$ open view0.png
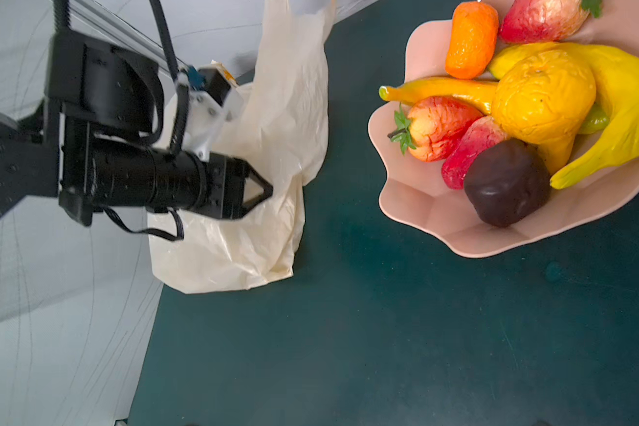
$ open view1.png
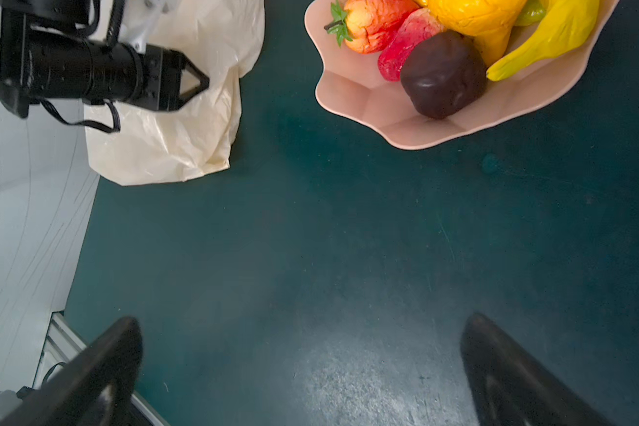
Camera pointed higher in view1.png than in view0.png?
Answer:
No.
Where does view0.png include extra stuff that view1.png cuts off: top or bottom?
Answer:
Top.
